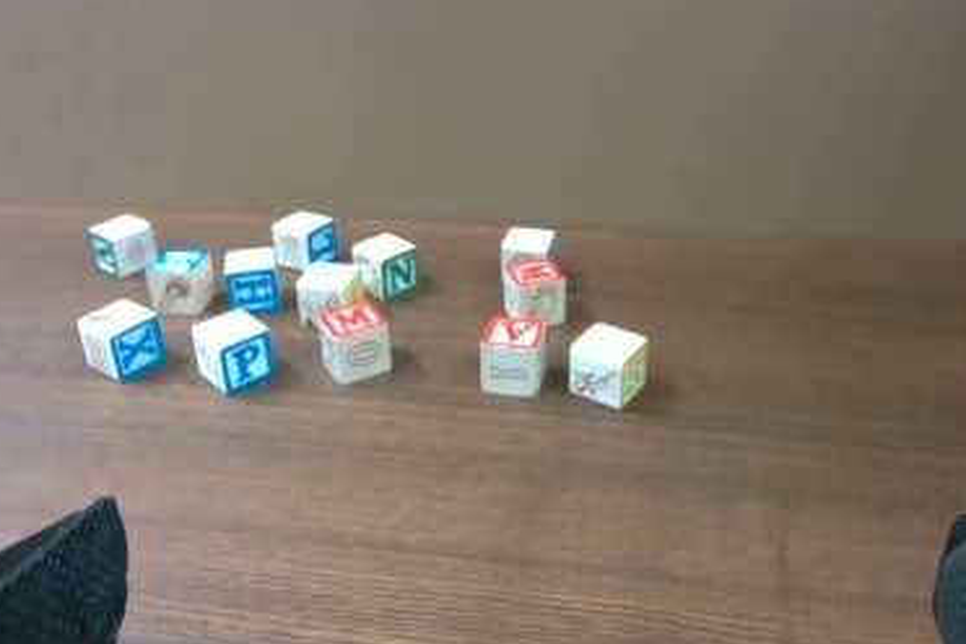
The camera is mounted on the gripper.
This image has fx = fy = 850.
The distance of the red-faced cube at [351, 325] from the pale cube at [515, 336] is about 0.087 m.
